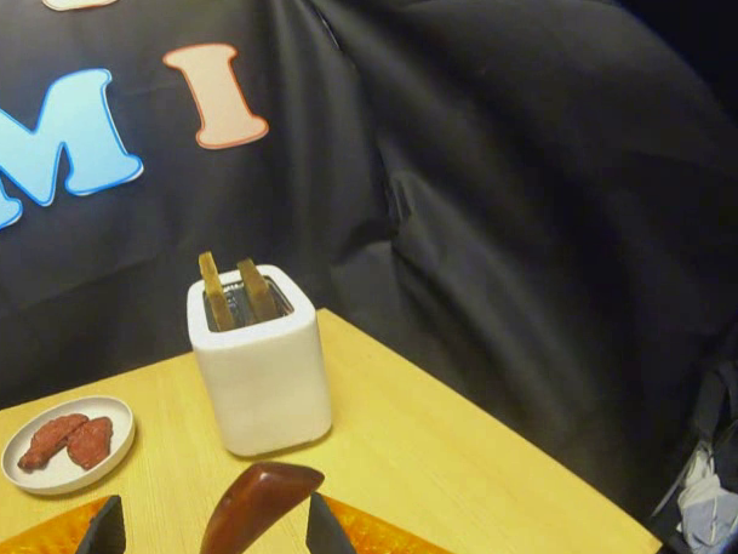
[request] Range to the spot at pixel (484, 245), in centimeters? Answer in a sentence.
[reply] The depth of the spot at pixel (484, 245) is 84.6 centimeters.
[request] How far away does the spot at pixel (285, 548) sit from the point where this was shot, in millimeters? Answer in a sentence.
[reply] In this image, the depth of the spot at pixel (285, 548) is roughly 247 millimeters.
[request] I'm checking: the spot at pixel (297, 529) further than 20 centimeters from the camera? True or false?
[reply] true
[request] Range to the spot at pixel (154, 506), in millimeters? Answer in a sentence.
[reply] The range from the camera to the spot at pixel (154, 506) is 283 millimeters.
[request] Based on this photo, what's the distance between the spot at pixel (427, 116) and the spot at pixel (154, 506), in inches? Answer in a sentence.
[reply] A straight line from the spot at pixel (427, 116) to the spot at pixel (154, 506) would be 37.0 inches long.
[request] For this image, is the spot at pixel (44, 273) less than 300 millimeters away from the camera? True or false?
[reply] false
